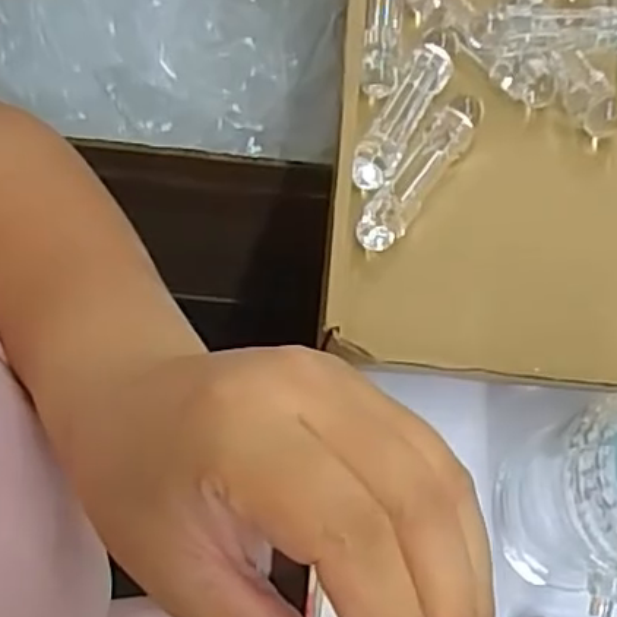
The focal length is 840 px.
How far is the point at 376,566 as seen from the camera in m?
0.16

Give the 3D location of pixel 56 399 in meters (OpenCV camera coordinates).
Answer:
(-0.076, 0.028, 0.250)

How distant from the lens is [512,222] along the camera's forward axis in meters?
0.46

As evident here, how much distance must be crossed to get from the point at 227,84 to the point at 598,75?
1.059ft

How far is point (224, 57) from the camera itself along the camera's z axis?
655 mm

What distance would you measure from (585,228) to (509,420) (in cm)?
12.4

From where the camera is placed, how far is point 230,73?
2.218 ft

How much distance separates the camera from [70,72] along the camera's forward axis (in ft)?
2.12

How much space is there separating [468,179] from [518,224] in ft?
0.13

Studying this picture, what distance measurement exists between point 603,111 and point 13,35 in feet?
1.40

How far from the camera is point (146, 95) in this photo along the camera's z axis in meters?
0.60

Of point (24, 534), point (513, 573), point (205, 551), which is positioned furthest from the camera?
point (513, 573)

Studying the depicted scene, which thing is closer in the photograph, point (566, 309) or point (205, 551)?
point (205, 551)

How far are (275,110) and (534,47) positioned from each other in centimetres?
29.8

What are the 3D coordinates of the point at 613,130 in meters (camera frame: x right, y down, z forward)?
(0.159, -0.091, 0.455)

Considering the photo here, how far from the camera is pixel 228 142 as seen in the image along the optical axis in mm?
594

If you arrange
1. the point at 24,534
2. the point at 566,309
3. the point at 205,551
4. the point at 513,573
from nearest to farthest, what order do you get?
1. the point at 205,551
2. the point at 24,534
3. the point at 513,573
4. the point at 566,309

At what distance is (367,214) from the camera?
1.392 feet

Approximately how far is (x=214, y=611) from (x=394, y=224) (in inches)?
10.47

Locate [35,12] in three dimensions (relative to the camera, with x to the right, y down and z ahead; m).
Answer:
(-0.205, -0.220, 0.655)

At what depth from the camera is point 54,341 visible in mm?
259

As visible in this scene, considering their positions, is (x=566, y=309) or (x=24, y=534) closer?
(x=24, y=534)
